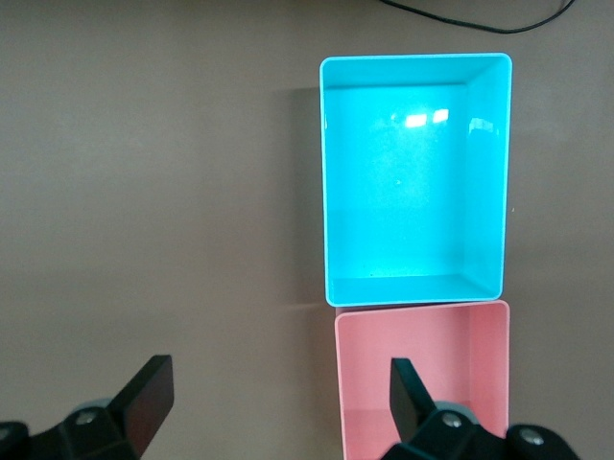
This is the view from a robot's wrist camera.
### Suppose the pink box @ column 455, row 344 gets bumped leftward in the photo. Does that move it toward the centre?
Yes.

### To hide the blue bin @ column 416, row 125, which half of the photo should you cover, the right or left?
Right.

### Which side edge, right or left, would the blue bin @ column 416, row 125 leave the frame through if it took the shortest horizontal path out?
Right.

